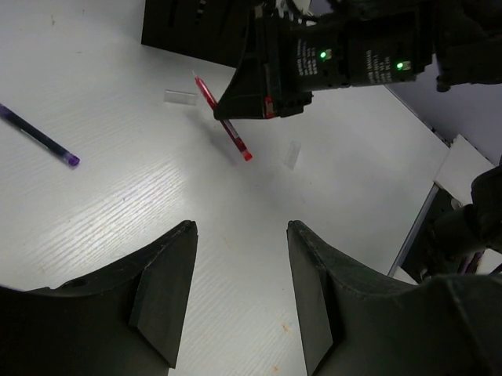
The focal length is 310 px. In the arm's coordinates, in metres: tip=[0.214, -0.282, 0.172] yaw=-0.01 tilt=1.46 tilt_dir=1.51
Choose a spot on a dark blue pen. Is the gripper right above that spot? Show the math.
Dark blue pen: pixel (8, 115)
Where the gripper would land: (180, 299)
Offset right in the image ~ -0.181 m
Offset up in the image ~ 0.148 m
Image right, in the arm's axes = (cos(yaw), sin(yaw)) = (cos(-0.01), sin(-0.01)) = (1.000, -0.010)
Image up, in the arm's axes = (-sin(yaw), cos(yaw)) = (0.010, 1.000)
Move = offset right * image right + offset up * image up = -0.181 * (1.000, -0.010) + 0.148 * (0.010, 1.000) = (-0.180, 0.150) m
New position = tip + move = (0.214, -0.282) + (-0.180, 0.150) = (0.034, -0.132) m
Length of the move = sqrt((-0.180)**2 + 0.150**2) = 0.234 m
Lined up (within 0.02 m)? 0.234 >= 0.02, so no
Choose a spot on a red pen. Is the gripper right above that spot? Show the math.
Red pen: pixel (201, 85)
Where the gripper would land: (180, 299)
Offset right in the image ~ -0.010 m (as if seen from straight overhead; perspective puts the point's pixel right of the landing spot)
Offset up in the image ~ 0.246 m
Image right, in the arm's axes = (cos(yaw), sin(yaw)) = (cos(-0.01), sin(-0.01)) = (1.000, -0.010)
Image up, in the arm's axes = (-sin(yaw), cos(yaw)) = (0.010, 1.000)
Move = offset right * image right + offset up * image up = -0.010 * (1.000, -0.010) + 0.246 * (0.010, 1.000) = (-0.008, 0.246) m
New position = tip + move = (0.214, -0.282) + (-0.008, 0.246) = (0.206, -0.036) m
Length of the move = sqrt((-0.008)**2 + 0.246**2) = 0.246 m
Lined up (within 0.02 m)? 0.246 >= 0.02, so no
